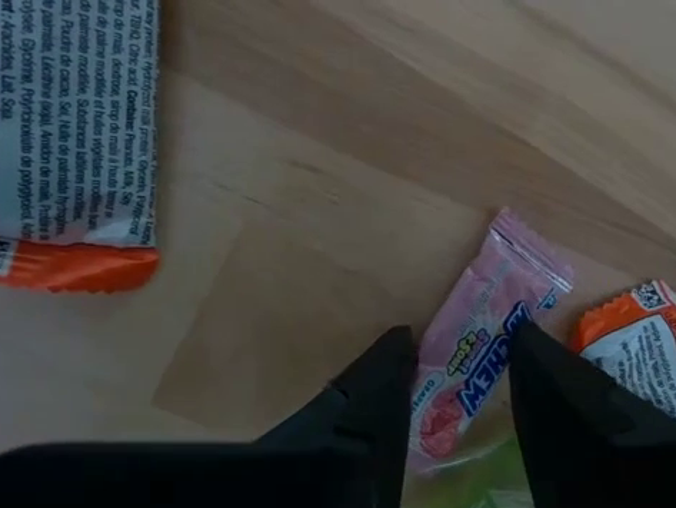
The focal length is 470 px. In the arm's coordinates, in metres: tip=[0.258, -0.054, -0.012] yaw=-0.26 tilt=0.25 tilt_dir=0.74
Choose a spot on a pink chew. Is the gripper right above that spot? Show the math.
Pink chew: at (480, 344)
Going straight down, the gripper lands at: (448, 337)
Gap right in the image: about 0.008 m
Gap up in the image: about -0.002 m
Image right, in the arm's axes = (cos(yaw), sin(yaw)) = (cos(-0.26), sin(-0.26)) = (0.966, -0.257)
Image up, in the arm's axes = (-sin(yaw), cos(yaw)) = (0.257, 0.966)
Move = gap right * image right + gap up * image up = 0.008 * (0.966, -0.257) + (-0.002) * (0.257, 0.966) = (0.007, -0.004) m
New position = tip + move = (0.258, -0.054) + (0.007, -0.004) = (0.265, -0.058) m
Length of the move = sqrt(0.007^2 + (-0.004)^2) = 0.008 m
Lined up (within 0.02 m)? 0.008 < 0.02, so yes
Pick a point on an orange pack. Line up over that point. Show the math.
Orange pack: at (659, 364)
Going straight down, the gripper lands at: (448, 337)
Gap right in the image: about 0.049 m
Gap up in the image: about -0.007 m
Image right, in the arm's axes = (cos(yaw), sin(yaw)) = (cos(-0.26), sin(-0.26)) = (0.966, -0.257)
Image up, in the arm's axes = (-sin(yaw), cos(yaw)) = (0.257, 0.966)
Move = gap right * image right + gap up * image up = 0.049 * (0.966, -0.257) + (-0.007) * (0.257, 0.966) = (0.046, -0.019) m
New position = tip + move = (0.258, -0.054) + (0.046, -0.019) = (0.304, -0.073) m
Length of the move = sqrt(0.046^2 + (-0.019)^2) = 0.050 m
Lined up already (within 0.02 m)? 0.050 >= 0.02, so no
